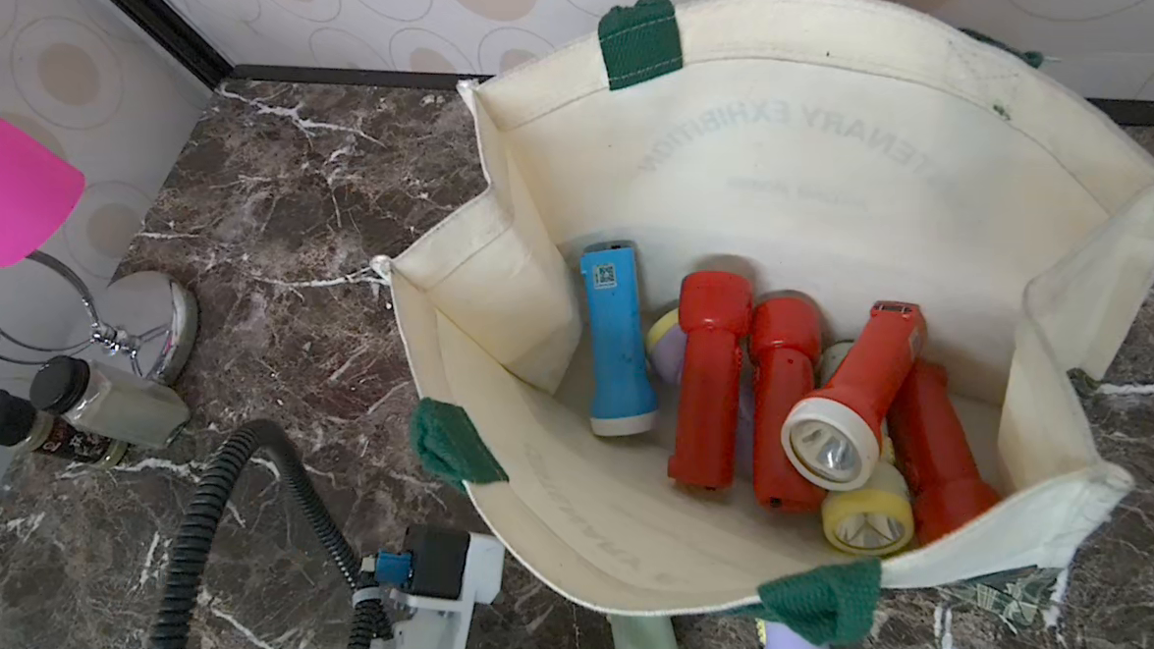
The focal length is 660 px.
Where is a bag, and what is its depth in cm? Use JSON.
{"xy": [805, 135], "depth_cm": 34.2}
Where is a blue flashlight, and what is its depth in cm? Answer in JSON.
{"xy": [609, 262], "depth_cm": 43.0}
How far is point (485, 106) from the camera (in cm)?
31.9
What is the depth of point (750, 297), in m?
0.409
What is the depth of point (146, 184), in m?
0.775
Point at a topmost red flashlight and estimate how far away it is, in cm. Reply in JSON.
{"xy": [832, 430], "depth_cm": 33.2}
